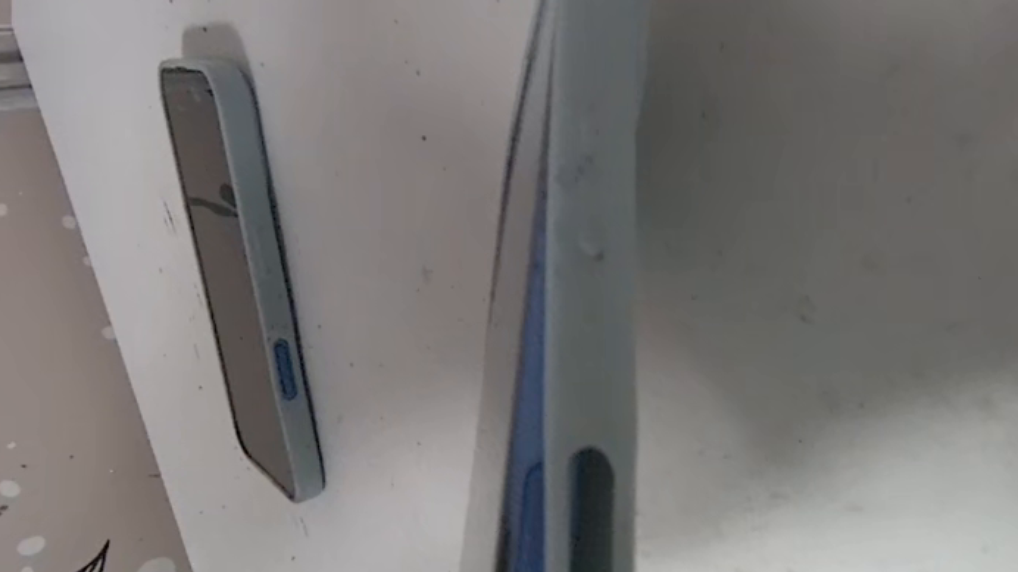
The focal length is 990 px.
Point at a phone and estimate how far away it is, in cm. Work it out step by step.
Location: (205, 90)
Opposite edges: (201, 61), (287, 495)
Apparent span = √((287 - 201)² + (495 - 61)²) = 442 px
Physical span ≈ 14.5 cm
Distance = focal length × physical span / apparent span = 990 × 14.5 / 442 = 32.5 cm
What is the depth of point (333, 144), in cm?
28.5
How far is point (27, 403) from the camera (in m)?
0.672
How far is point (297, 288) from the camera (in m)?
0.339
